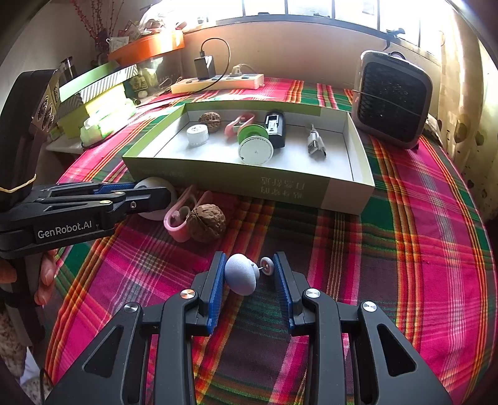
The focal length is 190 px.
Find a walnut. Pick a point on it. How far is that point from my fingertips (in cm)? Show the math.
Where the fingertips would meet: at (249, 261), depth ≈ 12.9 cm
Walnut: at (206, 221), depth ≈ 12.3 cm
Ahead = object depth − fingertip depth = 12.3 − 12.9 = -0.6 cm
Right of the fingertips ≈ -2.8 cm
Down from the fingertips ≈ -2.8 cm
Distance = √(ahead² + right² + down²) = √((-0.6)² + (-2.8)² + (-2.8)²) = 4.0 cm
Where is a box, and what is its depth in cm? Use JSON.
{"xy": [338, 182], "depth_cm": 12.6}
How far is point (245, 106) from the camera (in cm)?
24.0
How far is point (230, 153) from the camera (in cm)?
21.1
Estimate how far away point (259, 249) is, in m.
0.136
